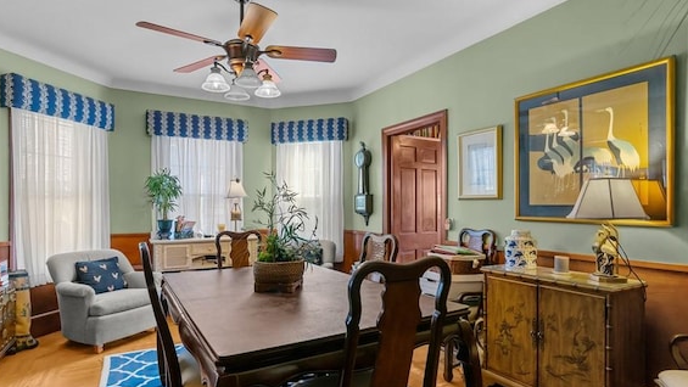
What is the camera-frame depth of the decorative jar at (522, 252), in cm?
260.4
